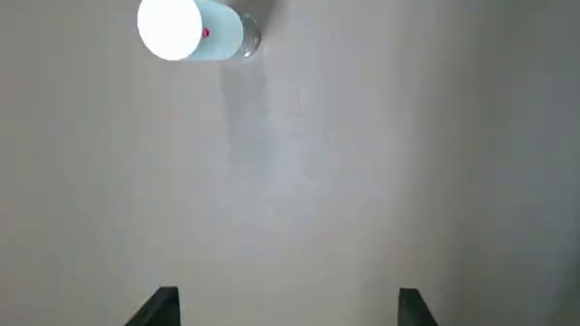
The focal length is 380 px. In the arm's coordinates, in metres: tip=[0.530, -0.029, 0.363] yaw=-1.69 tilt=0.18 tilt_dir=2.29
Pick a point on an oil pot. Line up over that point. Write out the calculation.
Oil pot: pixel (189, 23)
Going straight down, the gripper lands at: (342, 139)
Error right in the picture ≈ -0.121 m
Error up in the picture ≈ 0.129 m
Picture right, in the arm's axes = (cos(yaw), sin(yaw)) = (cos(-1.69), sin(-1.69)) = (-0.119, -0.993)
Picture up, in the arm's axes = (-sin(yaw), cos(yaw)) = (0.993, -0.119)
Move = error right × picture right + error up × picture up = -0.121 × (-0.119, -0.993) + 0.129 × (0.993, -0.119) = (0.142, 0.105) m
Goal = tip + move = (0.530, -0.029) + (0.142, 0.105) = (0.672, 0.076) m
Distance to move = √(0.142² + 0.105²) = 0.177 m
Already lined up (within 0.02 m)? 0.177 ≥ 0.02, so no
